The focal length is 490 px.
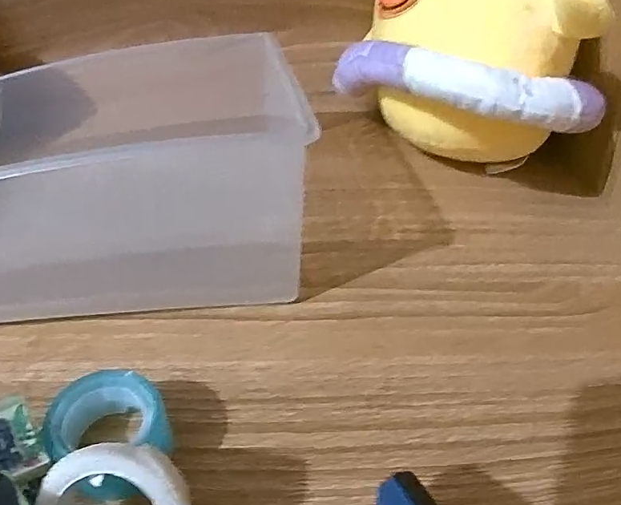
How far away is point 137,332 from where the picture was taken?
0.601 ft

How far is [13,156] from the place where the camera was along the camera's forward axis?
0.938 feet

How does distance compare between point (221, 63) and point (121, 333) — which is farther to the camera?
point (221, 63)

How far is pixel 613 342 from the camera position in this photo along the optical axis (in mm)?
187

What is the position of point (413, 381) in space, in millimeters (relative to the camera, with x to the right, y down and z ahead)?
(37, 43, 168)

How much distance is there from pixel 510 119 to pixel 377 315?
0.11 metres

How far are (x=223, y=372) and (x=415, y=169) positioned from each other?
18.3cm

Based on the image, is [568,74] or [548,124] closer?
[548,124]

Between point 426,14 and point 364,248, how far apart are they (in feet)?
0.43

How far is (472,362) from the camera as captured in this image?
0.575ft

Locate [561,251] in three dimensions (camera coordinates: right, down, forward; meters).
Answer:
(0.132, -0.007, 0.236)

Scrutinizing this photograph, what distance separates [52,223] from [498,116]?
0.20 metres

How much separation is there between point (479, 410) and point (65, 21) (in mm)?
386

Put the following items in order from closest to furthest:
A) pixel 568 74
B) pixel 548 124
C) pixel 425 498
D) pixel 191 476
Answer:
pixel 425 498 < pixel 191 476 < pixel 548 124 < pixel 568 74

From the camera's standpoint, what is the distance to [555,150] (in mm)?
331

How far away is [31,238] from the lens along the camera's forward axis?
0.16 m

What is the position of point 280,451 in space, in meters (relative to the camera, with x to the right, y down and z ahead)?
(-0.008, 0.061, 0.143)

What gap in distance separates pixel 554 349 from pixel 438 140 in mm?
130

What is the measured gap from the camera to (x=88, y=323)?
7.33 inches

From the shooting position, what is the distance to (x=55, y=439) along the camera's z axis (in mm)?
126

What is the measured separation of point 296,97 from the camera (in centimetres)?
17.9

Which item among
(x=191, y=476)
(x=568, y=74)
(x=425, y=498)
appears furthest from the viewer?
(x=568, y=74)

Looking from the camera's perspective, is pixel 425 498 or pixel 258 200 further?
pixel 258 200
